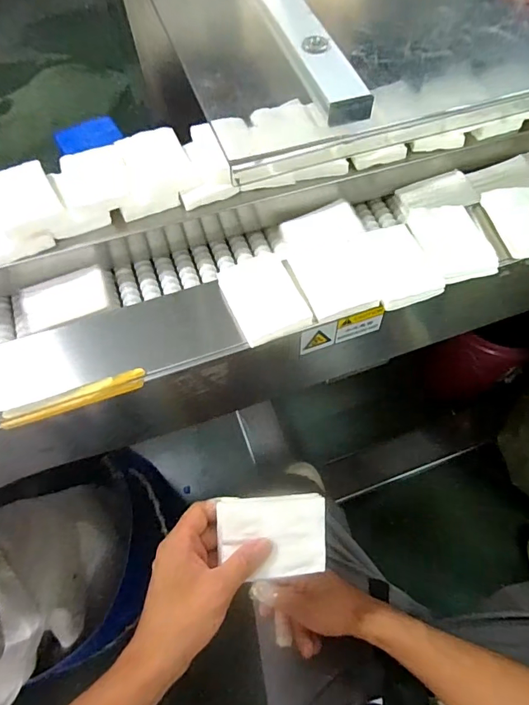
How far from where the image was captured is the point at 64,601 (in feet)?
2.113

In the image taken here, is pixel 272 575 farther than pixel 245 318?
No

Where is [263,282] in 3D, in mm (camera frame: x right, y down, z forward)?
(0, -77, 504)

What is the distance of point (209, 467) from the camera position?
54.13 inches

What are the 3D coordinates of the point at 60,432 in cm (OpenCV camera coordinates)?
(-36.6, 14.5, 81.0)

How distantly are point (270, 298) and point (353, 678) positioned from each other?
45.5 cm

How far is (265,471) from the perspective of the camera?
1304 millimetres

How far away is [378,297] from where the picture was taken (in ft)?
1.592

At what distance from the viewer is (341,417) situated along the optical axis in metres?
1.346

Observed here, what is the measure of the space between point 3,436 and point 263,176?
0.578 m

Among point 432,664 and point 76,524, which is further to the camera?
point 76,524

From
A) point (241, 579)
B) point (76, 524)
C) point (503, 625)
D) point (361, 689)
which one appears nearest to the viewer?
point (241, 579)

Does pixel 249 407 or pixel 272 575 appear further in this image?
pixel 249 407

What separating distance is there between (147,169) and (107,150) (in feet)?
0.186

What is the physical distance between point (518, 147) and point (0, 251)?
2.343ft

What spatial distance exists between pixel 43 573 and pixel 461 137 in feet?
2.855

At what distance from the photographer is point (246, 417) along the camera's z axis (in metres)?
1.291

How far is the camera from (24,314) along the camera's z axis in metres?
0.565

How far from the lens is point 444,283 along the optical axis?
1.622 ft

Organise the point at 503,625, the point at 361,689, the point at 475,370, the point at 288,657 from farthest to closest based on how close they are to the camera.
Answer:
the point at 475,370, the point at 503,625, the point at 288,657, the point at 361,689

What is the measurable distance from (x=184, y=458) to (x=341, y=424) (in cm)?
50.2

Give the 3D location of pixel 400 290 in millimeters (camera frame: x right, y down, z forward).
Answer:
(151, -68, 491)

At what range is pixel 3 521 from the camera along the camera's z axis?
0.724 m
